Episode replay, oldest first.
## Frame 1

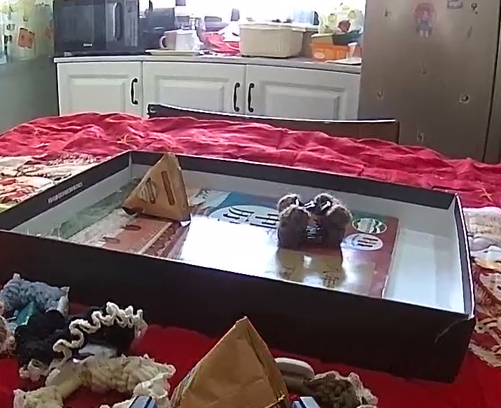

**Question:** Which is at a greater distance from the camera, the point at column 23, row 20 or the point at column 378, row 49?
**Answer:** The point at column 23, row 20

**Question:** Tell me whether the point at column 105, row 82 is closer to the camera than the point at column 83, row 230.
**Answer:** No

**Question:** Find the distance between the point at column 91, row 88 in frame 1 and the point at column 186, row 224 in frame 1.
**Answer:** 1.96 m

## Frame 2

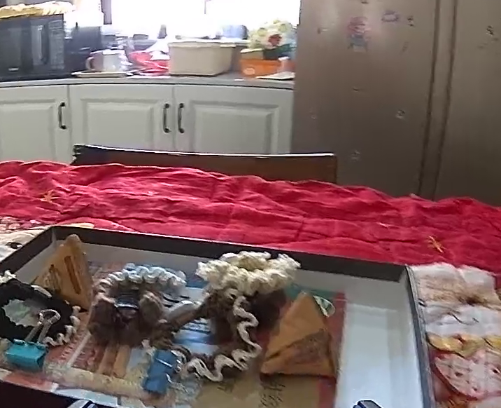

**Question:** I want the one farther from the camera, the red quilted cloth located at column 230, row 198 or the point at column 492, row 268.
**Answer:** The red quilted cloth located at column 230, row 198

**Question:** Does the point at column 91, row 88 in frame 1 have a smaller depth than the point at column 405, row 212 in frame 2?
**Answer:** No

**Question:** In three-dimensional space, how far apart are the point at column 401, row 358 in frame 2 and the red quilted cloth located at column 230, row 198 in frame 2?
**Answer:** 0.35 m

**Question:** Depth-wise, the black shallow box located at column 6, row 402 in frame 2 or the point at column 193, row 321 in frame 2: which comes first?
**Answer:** The black shallow box located at column 6, row 402 in frame 2

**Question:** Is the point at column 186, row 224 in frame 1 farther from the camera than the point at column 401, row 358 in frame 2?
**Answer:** Yes

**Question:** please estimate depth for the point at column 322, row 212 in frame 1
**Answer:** 0.39 m

